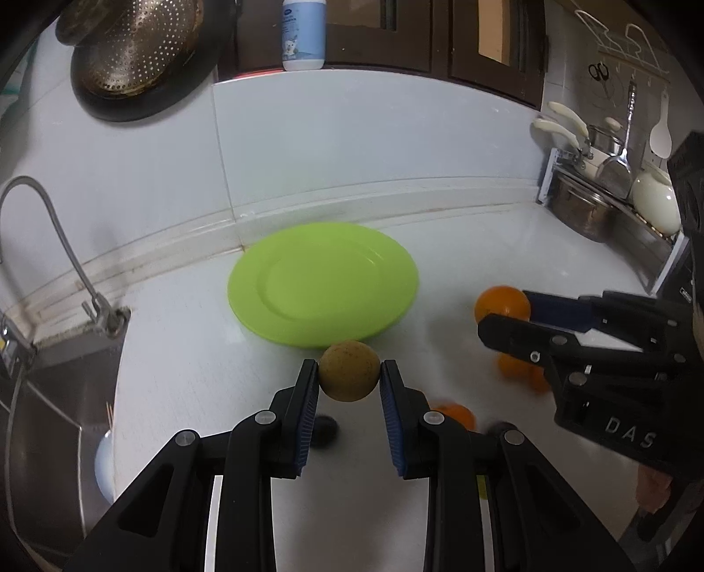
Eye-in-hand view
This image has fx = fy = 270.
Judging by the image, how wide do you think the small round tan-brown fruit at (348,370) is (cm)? Approximately 2.5 centimeters.
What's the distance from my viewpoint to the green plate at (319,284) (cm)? Approximately 31.0 centimeters.
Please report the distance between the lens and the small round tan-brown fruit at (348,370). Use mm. Approximately 103 millimeters.
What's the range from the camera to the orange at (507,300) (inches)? Approximately 5.6 inches.
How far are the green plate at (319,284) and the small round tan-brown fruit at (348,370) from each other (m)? Approximately 0.215 meters.
